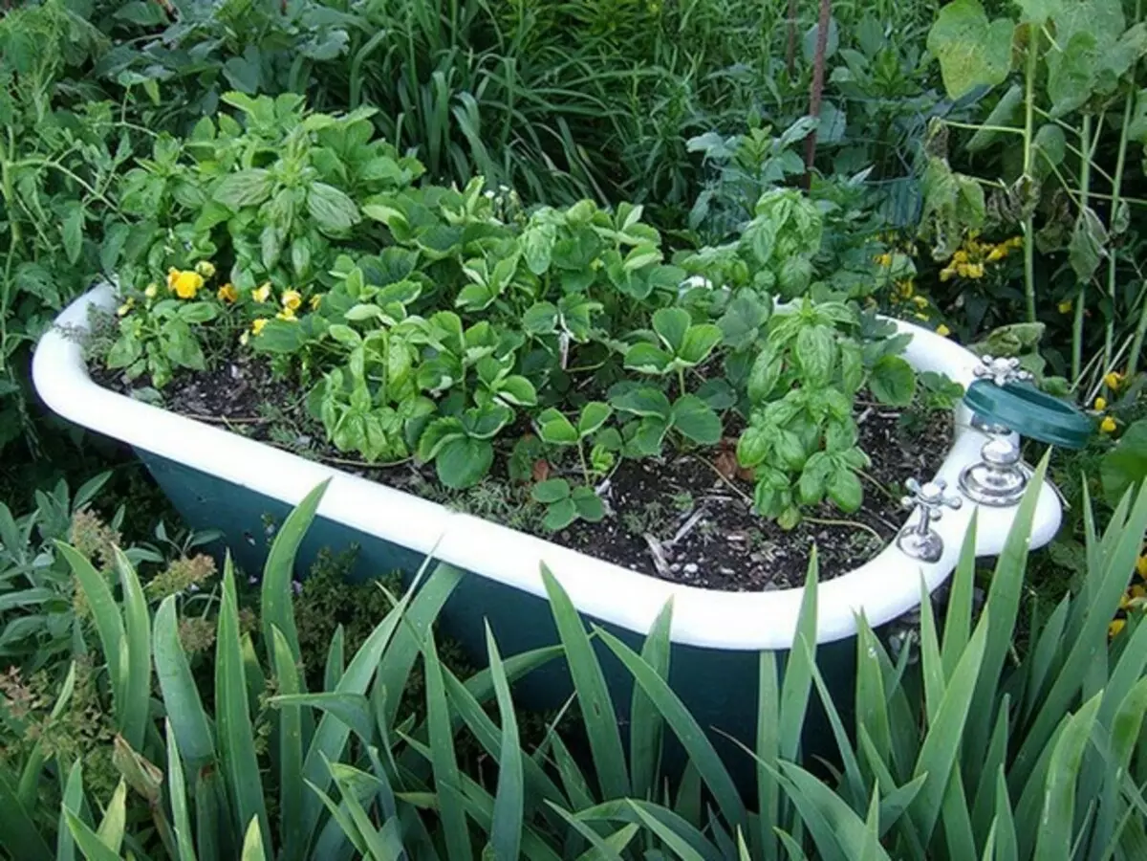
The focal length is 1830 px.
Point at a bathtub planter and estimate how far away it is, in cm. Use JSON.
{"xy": [515, 556], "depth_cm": 238.9}
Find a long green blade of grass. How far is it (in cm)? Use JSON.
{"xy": [236, 713], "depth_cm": 211.6}
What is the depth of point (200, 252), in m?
2.781
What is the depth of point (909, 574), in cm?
231.9
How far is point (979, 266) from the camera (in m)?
3.317
